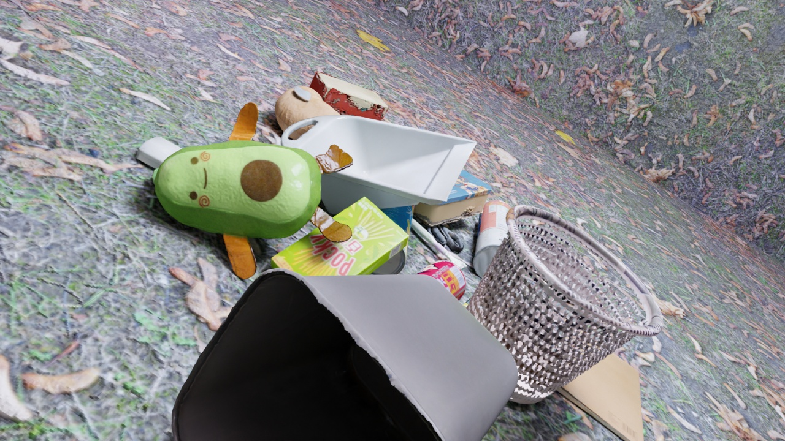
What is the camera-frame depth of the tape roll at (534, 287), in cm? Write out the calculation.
Edges: (512, 290), (556, 290)
Physical size across the line of sight ≈ 7.9 cm
Size in pixels = 556 - 512 = 44 px
Focal length ≈ 560 px
Depth = focal length · physical size / size in pixels = 560 · 7.9 / 44 = 100.5 cm
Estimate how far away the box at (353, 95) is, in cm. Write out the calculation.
Edges: (310, 85), (386, 112)
Physical size across the line of sight ≈ 17.6 cm
Size in pixels = √((386 - 310)² + (112 - 85)²) = 81 px
Depth = focal length · physical size / size in pixels = 560 · 17.6 / 81 = 121.7 cm
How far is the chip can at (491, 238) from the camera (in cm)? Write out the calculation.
Edges: (495, 200), (482, 277)
Physical size across the line of sight ≈ 14.4 cm
Size in pixels = √((495 - 482)² + (277 - 200)²) = 78 px
Depth = focal length · physical size / size in pixels = 560 · 14.4 / 78 = 103.4 cm
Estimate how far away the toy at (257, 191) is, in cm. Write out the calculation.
Edges: (172, 217), (346, 152)
Physical size across the line of sight ≈ 22.5 cm
Size in pixels = √((346 - 172)² + (217 - 152)²) = 186 px
Depth = focal length · physical size / size in pixels = 560 · 22.5 / 186 = 67.7 cm
